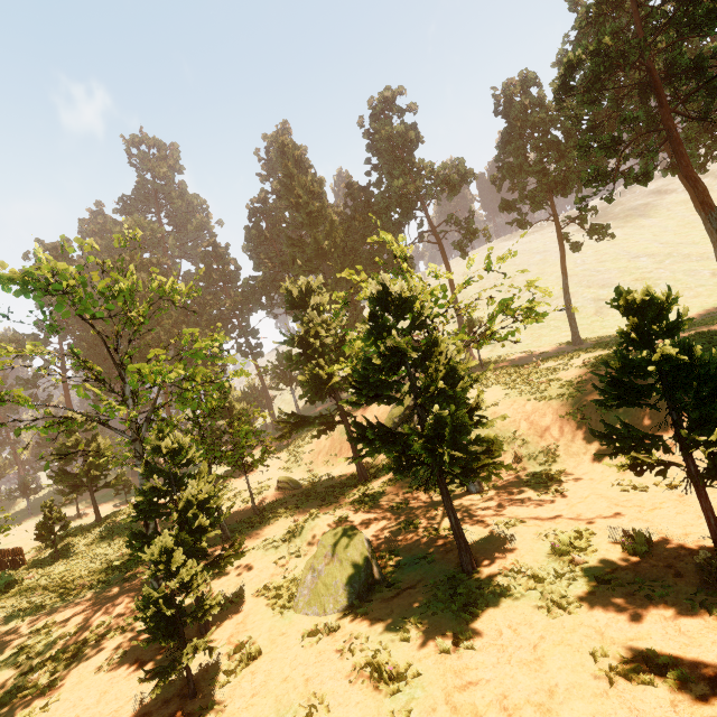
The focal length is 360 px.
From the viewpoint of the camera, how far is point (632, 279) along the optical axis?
43.7 m

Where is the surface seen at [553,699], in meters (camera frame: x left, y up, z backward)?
(-3.16, -5.51, -5.79)

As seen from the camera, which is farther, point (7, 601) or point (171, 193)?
point (171, 193)

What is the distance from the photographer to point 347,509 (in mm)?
16516

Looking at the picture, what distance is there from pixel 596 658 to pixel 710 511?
4.01m

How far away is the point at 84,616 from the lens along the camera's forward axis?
13.6 meters

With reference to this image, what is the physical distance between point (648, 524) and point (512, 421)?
9.45 metres

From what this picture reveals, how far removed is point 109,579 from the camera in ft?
53.9

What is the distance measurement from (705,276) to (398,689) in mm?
50328

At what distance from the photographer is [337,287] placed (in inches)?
1855

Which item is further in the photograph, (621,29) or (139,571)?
(621,29)

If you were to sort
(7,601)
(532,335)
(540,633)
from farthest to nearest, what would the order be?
(532,335)
(7,601)
(540,633)

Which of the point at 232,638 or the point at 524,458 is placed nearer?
the point at 232,638

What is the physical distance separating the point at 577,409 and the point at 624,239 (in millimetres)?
61062

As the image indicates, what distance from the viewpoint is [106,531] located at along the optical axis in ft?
79.5

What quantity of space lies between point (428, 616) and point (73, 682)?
33.9 ft

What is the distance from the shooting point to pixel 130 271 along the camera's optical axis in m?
14.8

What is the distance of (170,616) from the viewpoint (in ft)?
27.1

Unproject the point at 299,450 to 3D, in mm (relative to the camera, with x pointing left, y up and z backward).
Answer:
(5312, -8347, -32375)

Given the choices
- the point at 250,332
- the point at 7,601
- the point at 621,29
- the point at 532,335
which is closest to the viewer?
the point at 7,601

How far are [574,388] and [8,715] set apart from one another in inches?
938

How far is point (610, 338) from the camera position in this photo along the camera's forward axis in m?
30.8

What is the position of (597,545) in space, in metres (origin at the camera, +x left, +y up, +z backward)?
(-6.37, -4.97, -9.55)
